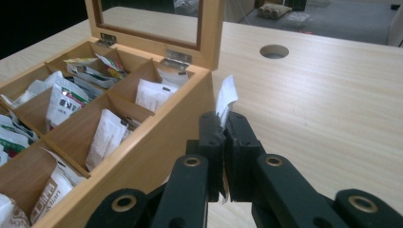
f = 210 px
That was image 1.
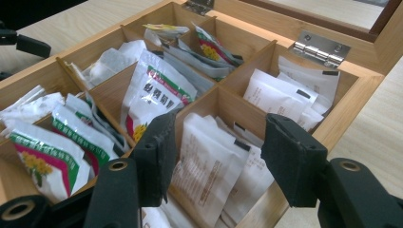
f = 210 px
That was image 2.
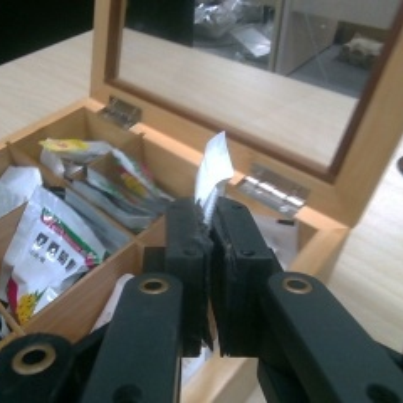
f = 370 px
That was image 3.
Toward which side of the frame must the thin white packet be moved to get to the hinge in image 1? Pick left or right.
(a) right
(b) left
(a)
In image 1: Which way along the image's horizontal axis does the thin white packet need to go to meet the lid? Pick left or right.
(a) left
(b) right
(b)
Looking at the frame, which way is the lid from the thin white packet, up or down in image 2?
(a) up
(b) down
(a)
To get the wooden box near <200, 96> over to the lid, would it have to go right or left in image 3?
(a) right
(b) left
(a)
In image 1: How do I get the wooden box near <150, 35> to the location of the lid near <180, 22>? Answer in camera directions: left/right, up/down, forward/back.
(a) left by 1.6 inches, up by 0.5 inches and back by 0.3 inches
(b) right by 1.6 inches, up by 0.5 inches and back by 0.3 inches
(b)
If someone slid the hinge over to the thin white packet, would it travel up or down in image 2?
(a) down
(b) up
(a)
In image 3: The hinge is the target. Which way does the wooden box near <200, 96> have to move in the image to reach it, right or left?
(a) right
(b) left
(a)
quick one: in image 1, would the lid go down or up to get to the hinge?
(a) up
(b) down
(b)
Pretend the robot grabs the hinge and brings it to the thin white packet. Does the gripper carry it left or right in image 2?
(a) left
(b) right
(a)
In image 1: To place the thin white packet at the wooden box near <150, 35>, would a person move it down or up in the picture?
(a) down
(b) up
(b)
